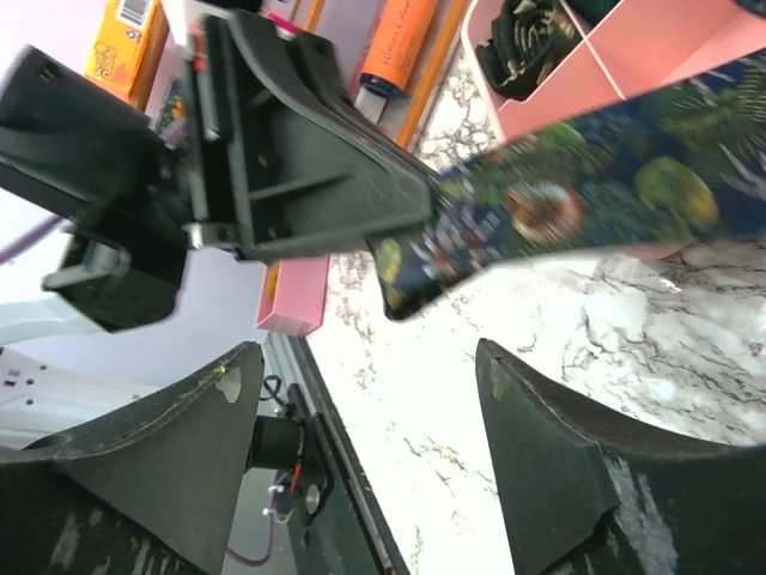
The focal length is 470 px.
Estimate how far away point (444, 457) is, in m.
0.374
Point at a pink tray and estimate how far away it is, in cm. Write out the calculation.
Pixel: (293, 312)
Opposite edges: (260, 290), (325, 297)
Apparent size = sqrt((325 - 260)^2 + (297 - 290)^2) = 65 px
Actual size ≈ 9.5 cm
Distance = focal length * actual size / apparent size = 470 * 9.5 / 65 = 68.7 cm
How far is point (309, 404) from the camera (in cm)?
61.8
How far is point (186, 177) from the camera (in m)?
0.228
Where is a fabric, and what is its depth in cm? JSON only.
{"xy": [666, 164], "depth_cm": 10.9}
